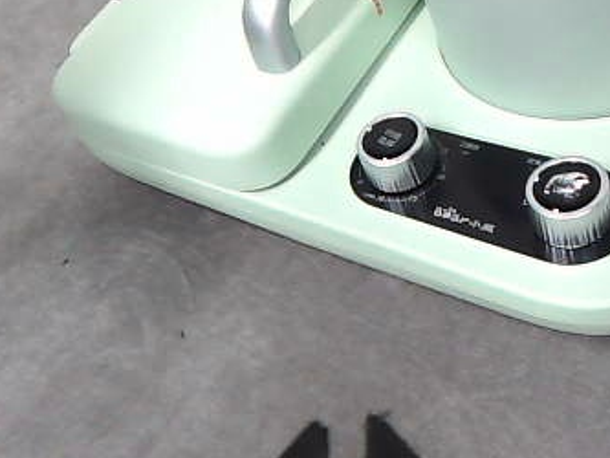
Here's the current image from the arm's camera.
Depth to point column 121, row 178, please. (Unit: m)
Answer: 0.539 m
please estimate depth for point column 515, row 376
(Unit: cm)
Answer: 36.8 cm
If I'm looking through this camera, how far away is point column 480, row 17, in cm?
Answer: 34.9 cm
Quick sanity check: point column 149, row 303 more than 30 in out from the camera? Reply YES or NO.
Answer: NO
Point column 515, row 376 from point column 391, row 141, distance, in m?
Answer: 0.121 m
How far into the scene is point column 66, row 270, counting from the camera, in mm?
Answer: 505 mm
